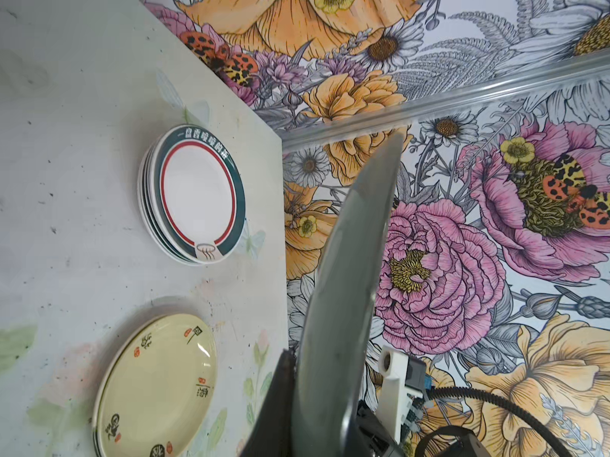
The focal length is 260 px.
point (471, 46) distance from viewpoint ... 47 cm
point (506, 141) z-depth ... 57 cm
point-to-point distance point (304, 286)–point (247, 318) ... 25 cm
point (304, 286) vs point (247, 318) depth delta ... 23 cm
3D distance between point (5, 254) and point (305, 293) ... 59 cm
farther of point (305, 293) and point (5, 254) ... point (305, 293)
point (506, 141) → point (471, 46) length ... 22 cm
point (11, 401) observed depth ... 21 cm
